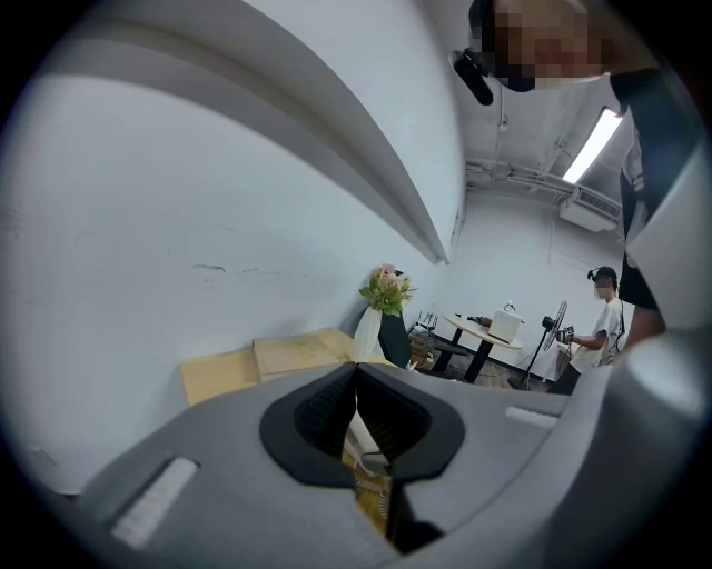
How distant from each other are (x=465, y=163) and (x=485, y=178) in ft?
1.869

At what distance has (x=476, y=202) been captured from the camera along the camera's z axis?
280.3 cm

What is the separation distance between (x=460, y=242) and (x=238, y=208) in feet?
11.894

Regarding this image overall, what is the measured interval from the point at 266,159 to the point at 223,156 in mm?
111

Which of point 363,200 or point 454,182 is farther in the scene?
point 454,182

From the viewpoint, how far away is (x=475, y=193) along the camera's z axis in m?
2.804

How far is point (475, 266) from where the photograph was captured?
284.0 centimetres

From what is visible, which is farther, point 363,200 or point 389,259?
point 389,259

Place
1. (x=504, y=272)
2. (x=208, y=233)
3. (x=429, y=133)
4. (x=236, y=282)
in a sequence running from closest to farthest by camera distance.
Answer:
1. (x=208, y=233)
2. (x=236, y=282)
3. (x=429, y=133)
4. (x=504, y=272)

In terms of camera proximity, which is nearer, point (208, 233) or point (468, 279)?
point (208, 233)

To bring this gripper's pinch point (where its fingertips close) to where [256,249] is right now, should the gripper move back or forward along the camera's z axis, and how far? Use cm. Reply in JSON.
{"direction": "forward", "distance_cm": 30.5}

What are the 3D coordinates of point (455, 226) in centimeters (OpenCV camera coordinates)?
(166.4, -91.2, 247.3)

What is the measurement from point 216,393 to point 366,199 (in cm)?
85.5

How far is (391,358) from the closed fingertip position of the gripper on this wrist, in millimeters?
812

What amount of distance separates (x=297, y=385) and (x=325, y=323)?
0.706 metres

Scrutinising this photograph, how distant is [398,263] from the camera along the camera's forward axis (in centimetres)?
127.0

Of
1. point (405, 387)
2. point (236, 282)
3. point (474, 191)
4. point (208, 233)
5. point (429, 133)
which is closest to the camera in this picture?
point (405, 387)

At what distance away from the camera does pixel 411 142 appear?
56.3 centimetres

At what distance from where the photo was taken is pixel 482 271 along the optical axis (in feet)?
9.077

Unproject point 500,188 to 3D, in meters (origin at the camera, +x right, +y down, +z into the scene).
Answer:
(2.928, -1.878, 2.505)

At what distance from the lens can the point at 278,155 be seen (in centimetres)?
36.4

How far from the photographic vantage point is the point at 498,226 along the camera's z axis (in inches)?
101.46

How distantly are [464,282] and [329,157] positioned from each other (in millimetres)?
3346

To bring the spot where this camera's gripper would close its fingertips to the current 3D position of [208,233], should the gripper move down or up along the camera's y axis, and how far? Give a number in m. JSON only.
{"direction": "up", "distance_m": 0.161}

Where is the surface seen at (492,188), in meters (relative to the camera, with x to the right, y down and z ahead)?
(2.786, -1.889, 2.591)

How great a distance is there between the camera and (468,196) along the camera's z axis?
2886 millimetres

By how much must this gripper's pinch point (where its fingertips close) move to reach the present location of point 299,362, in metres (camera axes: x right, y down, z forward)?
(-0.160, 0.173, 0.314)
